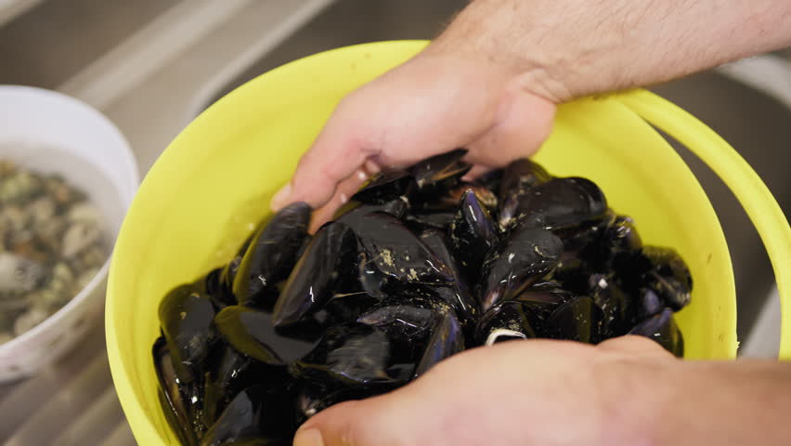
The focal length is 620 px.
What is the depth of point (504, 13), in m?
0.373
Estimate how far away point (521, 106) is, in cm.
37.9
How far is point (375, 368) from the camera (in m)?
0.277
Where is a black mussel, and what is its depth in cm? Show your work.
Location: (354, 359)
Endpoints: (291, 362), (413, 363)
Apparent size = sqrt((413 - 291)^2 + (363 - 362)^2) = 122 px
Physical size: about 5.5 cm
Depth = focal length * physical size / apparent size = 620 * 5.5 / 122 = 28.0 cm
